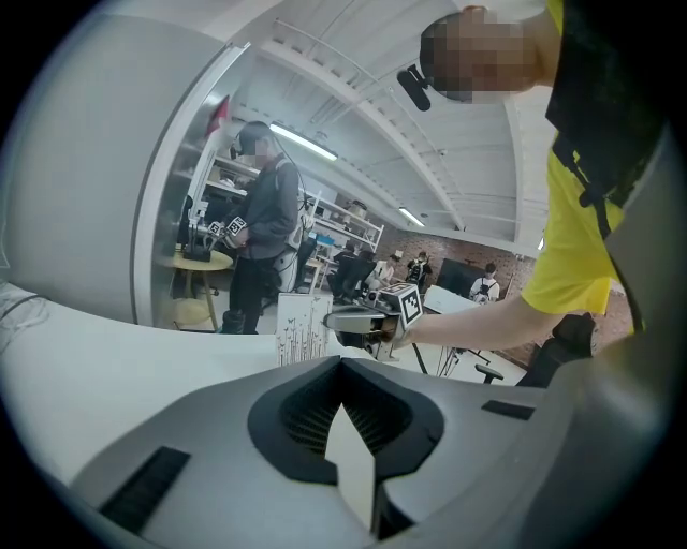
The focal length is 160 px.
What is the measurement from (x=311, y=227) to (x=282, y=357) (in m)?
1.612

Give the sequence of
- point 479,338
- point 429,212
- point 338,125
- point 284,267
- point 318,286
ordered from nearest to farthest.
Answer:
point 479,338, point 284,267, point 338,125, point 318,286, point 429,212

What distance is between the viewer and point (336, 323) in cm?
24.3

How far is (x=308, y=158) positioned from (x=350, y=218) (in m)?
1.639

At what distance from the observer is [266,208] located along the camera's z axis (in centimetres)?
84.6

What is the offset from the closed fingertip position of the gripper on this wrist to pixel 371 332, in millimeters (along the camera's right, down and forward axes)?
(43, 55, 171)

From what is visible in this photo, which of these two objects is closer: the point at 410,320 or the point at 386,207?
the point at 410,320

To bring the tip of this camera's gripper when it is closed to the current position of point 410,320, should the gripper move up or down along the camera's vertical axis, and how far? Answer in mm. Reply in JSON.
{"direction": "down", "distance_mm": 33}

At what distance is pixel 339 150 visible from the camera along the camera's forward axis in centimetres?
276.5

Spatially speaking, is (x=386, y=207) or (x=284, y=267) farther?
(x=386, y=207)

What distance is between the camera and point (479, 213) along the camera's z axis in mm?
3050

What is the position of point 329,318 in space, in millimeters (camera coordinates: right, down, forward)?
(-23, 71, 245)

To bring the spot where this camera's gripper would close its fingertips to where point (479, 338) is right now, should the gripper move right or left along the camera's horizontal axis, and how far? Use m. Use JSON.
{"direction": "right", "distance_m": 0.256}

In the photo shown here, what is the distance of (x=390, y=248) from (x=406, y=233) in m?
0.732

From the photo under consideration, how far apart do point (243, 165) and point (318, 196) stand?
4.746 ft

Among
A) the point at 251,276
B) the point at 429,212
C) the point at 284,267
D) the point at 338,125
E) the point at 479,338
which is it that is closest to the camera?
the point at 479,338

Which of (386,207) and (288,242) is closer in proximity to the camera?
(288,242)

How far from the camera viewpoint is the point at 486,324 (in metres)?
0.240

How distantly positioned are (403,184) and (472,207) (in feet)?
5.587

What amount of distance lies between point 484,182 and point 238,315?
141.74 inches

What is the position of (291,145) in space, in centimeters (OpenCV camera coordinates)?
(-106.5, -262.8, 271.4)

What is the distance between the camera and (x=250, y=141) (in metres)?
0.670

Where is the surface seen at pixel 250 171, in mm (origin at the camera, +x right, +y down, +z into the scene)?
(-1661, -1838, 2377)

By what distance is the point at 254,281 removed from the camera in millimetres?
994

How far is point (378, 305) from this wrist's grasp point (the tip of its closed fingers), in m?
0.198

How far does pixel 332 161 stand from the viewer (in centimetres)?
302.8

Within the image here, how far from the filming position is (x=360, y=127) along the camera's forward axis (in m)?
1.955
